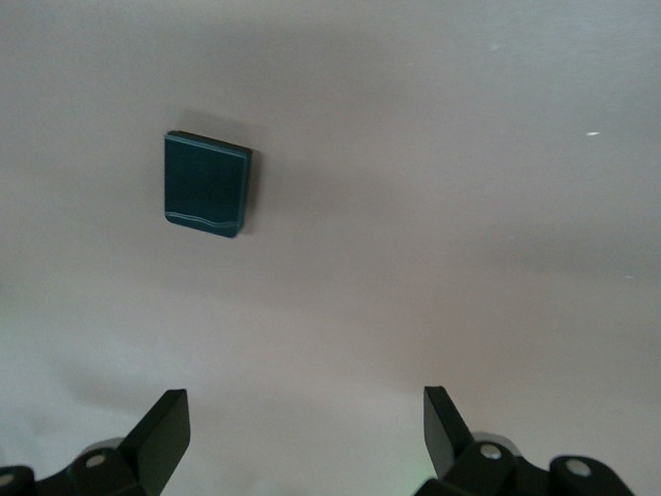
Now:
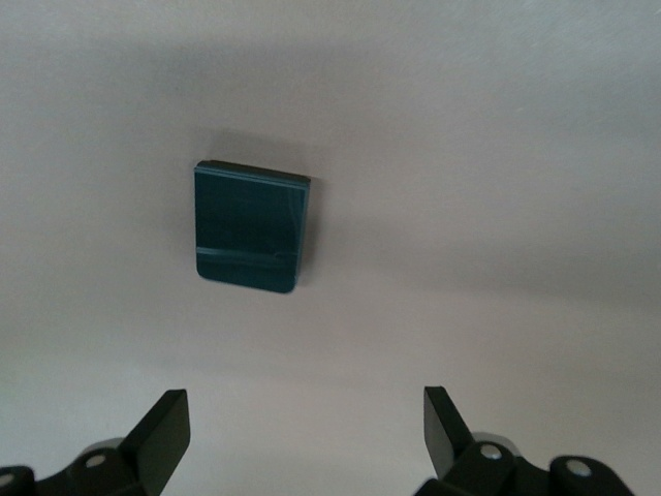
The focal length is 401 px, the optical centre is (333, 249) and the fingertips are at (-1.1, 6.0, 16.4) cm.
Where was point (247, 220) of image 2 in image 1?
[203, 179]
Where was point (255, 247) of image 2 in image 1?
[209, 200]
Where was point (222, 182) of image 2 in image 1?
[186, 148]
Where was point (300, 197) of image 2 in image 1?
[242, 164]
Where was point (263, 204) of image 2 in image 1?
[216, 167]
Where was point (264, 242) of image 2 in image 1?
[216, 198]
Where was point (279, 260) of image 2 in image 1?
[226, 213]
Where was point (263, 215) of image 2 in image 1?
[216, 176]
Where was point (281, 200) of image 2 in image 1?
[229, 166]
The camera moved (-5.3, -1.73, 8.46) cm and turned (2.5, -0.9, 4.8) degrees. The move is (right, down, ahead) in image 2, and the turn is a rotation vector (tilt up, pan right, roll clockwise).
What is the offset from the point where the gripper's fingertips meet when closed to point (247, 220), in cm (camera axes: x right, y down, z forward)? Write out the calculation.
Same point in image 1: (203, 179)
Lens distortion: small
With the camera's turn undone = (203, 179) rotated by (-2.5, 0.9, -4.8) degrees = (206, 208)
Parallax in x = 206 − 247 = -41 px
Pixels from centre = 206 − 333 = -127 px
Depth = (focal length × move right − pixels from centre × move ahead) / parallax = (401 × (-5.3) − (-127) × 8.46) / (-41) = (-2125.3 − (-1074.42)) / (-41) = -1050.88 / (-41) = 25.6 cm
Right of the camera = (x − centre x) × depth / focal length = (247 − 333) × 25.6 / 401 = -5.5 cm
Down from the camera = (y − centre y) × depth / focal length = (220 − 249) × 25.6 / 401 = -1.9 cm
Offset = (right, down, depth) − fingertips = (-5.5, -1.9, 25.6) − (-1.1, 6.0, 16.4) = (-4.4, -7.9, 9.2) cm
Between the fingers? no
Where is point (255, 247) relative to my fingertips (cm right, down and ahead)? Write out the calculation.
Same point in image 1: (209, 200)
Lens distortion: small
With the camera's turn undone = (209, 200) rotated by (-2.5, 0.9, -4.8) degrees = (213, 228)
Parallax in x = 213 − 255 = -42 px
Pixels from centre = 213 − 333 = -120 px
Depth = (focal length × move right − pixels from centre × move ahead) / parallax = (401 × (-5.3) − (-120) × 8.46) / (-42) = (-2125.3 − (-1015.2)) / (-42) = -1110.1 / (-42) = 26.4 cm
Right of the camera = (x − centre x) × depth / focal length = (255 − 333) × 26.4 / 401 = -5.1 cm
Down from the camera = (y − centre y) × depth / focal length = (247 − 249) × 26.4 / 401 = -0.1 cm
Offset = (right, down, depth) − fingertips = (-5.1, -0.1, 26.4) − (-1.1, 6.0, 16.4) = (-4.0, -6.1, 10.0) cm
Between the fingers? no
